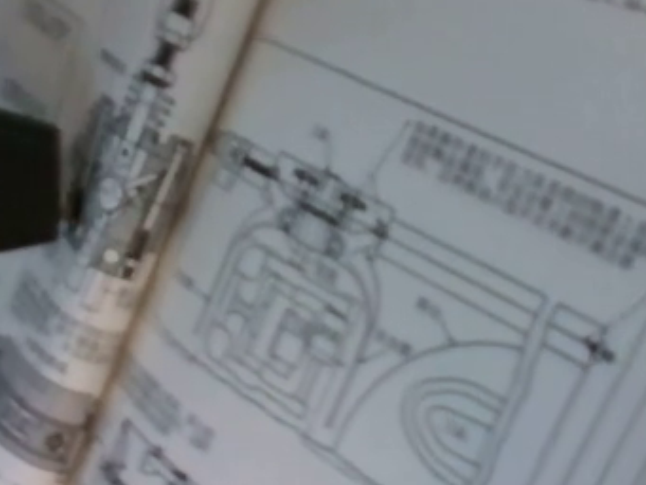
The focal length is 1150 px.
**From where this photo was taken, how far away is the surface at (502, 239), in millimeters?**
195

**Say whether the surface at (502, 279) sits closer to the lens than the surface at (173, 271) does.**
Yep

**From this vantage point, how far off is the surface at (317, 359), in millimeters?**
215

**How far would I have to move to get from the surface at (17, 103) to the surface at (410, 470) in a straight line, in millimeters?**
136

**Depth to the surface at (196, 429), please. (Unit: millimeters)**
232

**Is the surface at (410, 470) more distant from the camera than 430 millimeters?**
Nope

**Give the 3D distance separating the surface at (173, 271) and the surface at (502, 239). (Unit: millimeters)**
80

